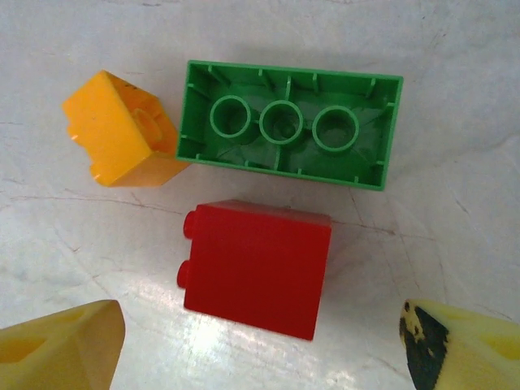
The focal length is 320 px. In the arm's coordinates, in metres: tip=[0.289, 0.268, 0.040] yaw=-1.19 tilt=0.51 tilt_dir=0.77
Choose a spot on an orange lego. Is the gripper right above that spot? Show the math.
Orange lego: pixel (126, 140)
Spot straight below the gripper: (261, 316)
Offset right in the image ≈ -0.039 m
Offset up in the image ≈ 0.052 m
Image right, in the arm's axes = (cos(yaw), sin(yaw)) = (cos(-1.19), sin(-1.19)) = (0.372, -0.928)
Image up, in the arm's axes = (-sin(yaw), cos(yaw)) = (0.928, 0.372)
Move = offset right × image right + offset up × image up = -0.039 × (0.372, -0.928) + 0.052 × (0.928, 0.372) = (0.034, 0.056) m
Goal = tip + move = (0.289, 0.268) + (0.034, 0.056) = (0.323, 0.324) m
Length of the move = √(0.034² + 0.056²) = 0.066 m
Lined up (within 0.02 m)? 0.066 ≥ 0.02, so no
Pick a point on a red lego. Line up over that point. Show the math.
Red lego: pixel (256, 268)
Spot straight below the gripper: (261, 316)
Offset right in the image ≈ 0.000 m
Offset up in the image ≈ 0.015 m
Image right, in the arm's axes = (cos(yaw), sin(yaw)) = (cos(-1.19), sin(-1.19)) = (0.372, -0.928)
Image up, in the arm's axes = (-sin(yaw), cos(yaw)) = (0.928, 0.372)
Move = offset right × image right + offset up × image up = 0.000 × (0.372, -0.928) + 0.015 × (0.928, 0.372) = (0.014, 0.006) m
Goal = tip + move = (0.289, 0.268) + (0.014, 0.006) = (0.303, 0.274) m
Length of the move = √(0.014² + 0.006²) = 0.015 m
Lined up before the move (within 0.02 m)? 0.015 < 0.02, so yes
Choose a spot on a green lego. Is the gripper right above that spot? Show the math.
Green lego: pixel (288, 123)
Spot straight below the gripper: (261, 316)
Offset right in the image ≈ 0.007 m
Offset up in the image ≈ 0.060 m
Image right, in the arm's axes = (cos(yaw), sin(yaw)) = (cos(-1.19), sin(-1.19)) = (0.372, -0.928)
Image up, in the arm's axes = (-sin(yaw), cos(yaw)) = (0.928, 0.372)
Move = offset right × image right + offset up × image up = 0.007 × (0.372, -0.928) + 0.060 × (0.928, 0.372) = (0.058, 0.016) m
Goal = tip + move = (0.289, 0.268) + (0.058, 0.016) = (0.347, 0.284) m
Length of the move = √(0.058² + 0.016²) = 0.060 m
Lined up (within 0.02 m)? 0.060 ≥ 0.02, so no
